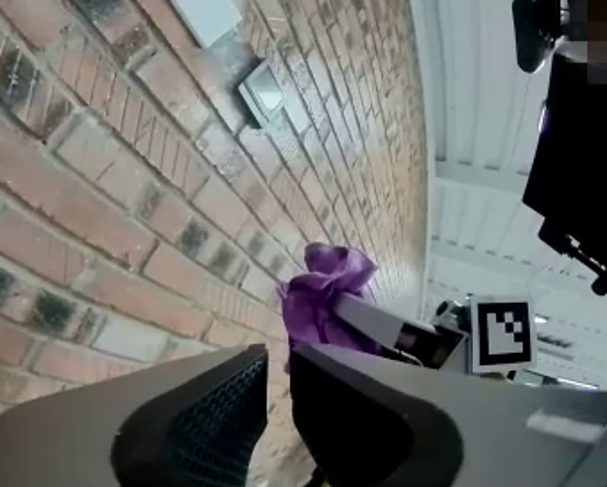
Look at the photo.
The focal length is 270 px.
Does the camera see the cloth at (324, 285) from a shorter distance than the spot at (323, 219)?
Yep.
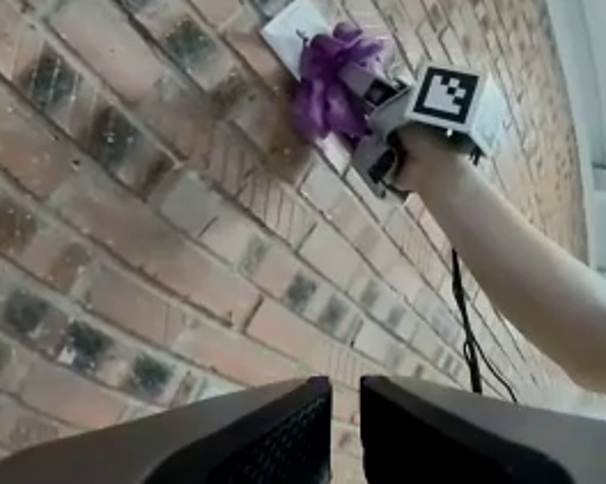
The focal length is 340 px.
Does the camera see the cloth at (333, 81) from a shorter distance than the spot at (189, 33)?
Nope.
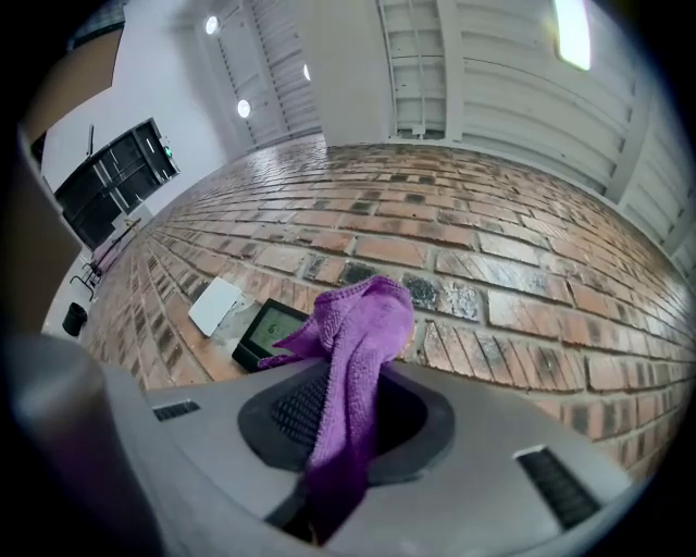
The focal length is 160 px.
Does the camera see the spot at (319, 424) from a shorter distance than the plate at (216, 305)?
Yep.
